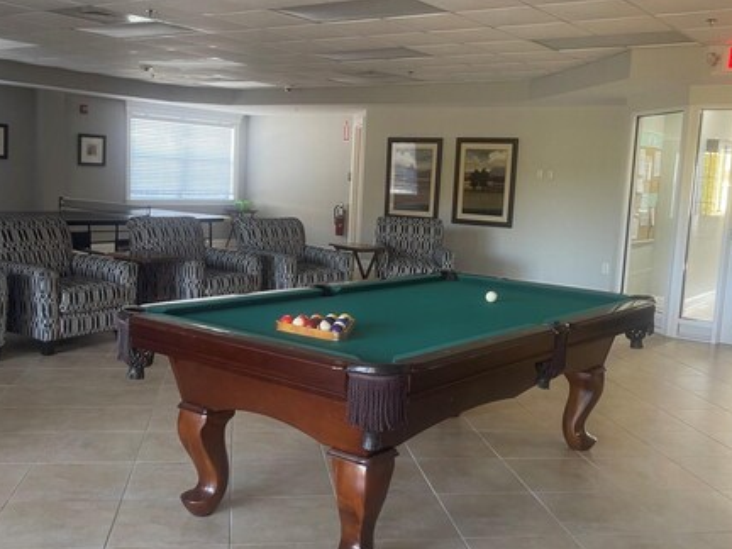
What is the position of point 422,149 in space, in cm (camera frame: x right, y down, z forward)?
(72, -157, 947)

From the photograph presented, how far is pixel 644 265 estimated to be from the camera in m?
7.57

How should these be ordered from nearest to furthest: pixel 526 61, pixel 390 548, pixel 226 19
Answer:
1. pixel 390 548
2. pixel 226 19
3. pixel 526 61

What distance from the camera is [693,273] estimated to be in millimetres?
6955

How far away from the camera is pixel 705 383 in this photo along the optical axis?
5.40m

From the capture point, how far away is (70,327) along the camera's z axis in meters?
5.45

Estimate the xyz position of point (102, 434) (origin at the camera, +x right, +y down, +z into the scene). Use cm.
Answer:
(-136, 83, 387)

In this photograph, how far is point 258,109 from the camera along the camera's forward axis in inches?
437

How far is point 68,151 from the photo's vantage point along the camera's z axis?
35.6 ft

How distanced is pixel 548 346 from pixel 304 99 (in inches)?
312

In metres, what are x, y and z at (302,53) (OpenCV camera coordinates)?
(-0.62, -2.15, 7.33)

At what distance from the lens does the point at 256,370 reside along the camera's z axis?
2.54 m

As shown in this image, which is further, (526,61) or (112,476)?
(526,61)

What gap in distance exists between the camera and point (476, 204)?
920 centimetres

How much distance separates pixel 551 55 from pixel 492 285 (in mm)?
3282

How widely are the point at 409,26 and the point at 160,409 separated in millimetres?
3396

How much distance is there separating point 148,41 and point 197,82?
126 inches

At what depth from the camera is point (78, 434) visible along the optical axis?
385 cm

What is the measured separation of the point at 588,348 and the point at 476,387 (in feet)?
3.68

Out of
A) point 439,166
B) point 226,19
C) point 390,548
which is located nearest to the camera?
point 390,548

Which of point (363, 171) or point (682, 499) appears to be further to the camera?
point (363, 171)

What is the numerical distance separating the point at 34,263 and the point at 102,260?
0.50 metres

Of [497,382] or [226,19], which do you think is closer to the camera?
[497,382]
